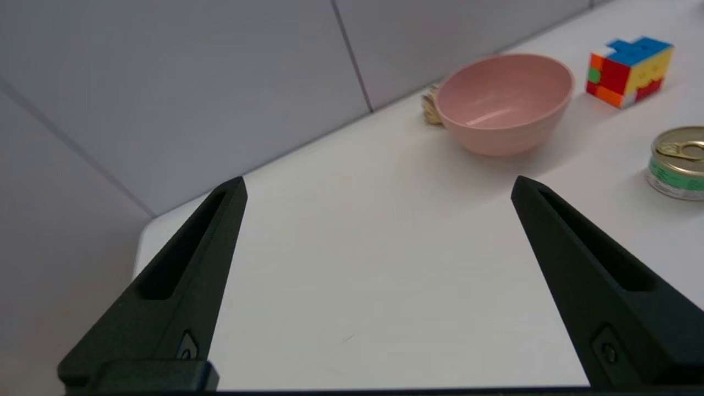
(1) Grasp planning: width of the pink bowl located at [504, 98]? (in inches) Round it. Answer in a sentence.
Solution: Measured across, the pink bowl located at [504, 98] comes to 6 in.
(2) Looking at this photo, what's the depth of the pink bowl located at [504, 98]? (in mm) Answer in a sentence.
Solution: From the viewpoint of this photo, the pink bowl located at [504, 98] is 465 mm away.
